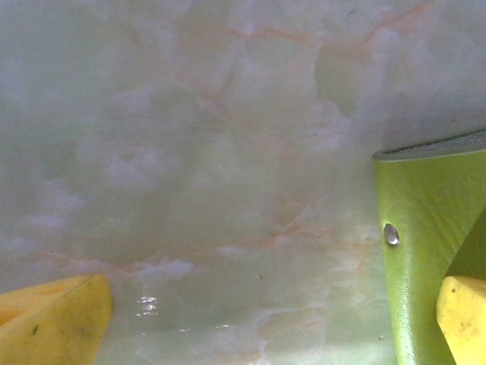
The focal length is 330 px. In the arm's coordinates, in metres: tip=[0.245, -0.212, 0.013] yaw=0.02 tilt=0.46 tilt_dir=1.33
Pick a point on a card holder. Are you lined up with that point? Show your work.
Card holder: at (423, 219)
Going straight down, the gripper lands at: (272, 266)
Gap right in the picture ~ 0.036 m
Gap up in the picture ~ 0.017 m
Picture right, in the arm's axes = (cos(yaw), sin(yaw)) = (cos(0.02), sin(0.02)) = (1.000, 0.020)
Picture up, in the arm's axes = (-sin(yaw), cos(yaw)) = (-0.020, 1.000)
Move = gap right * picture right + gap up * picture up = 0.036 * (1.000, 0.020) + 0.017 * (-0.020, 1.000) = (0.036, 0.018) m
Target = tip + move = (0.245, -0.212) + (0.036, 0.018) = (0.281, -0.194) m
Length of the move = sqrt(0.036**2 + 0.018**2) = 0.040 m
Lined up (within 0.02 m)? 0.040 >= 0.02, so no
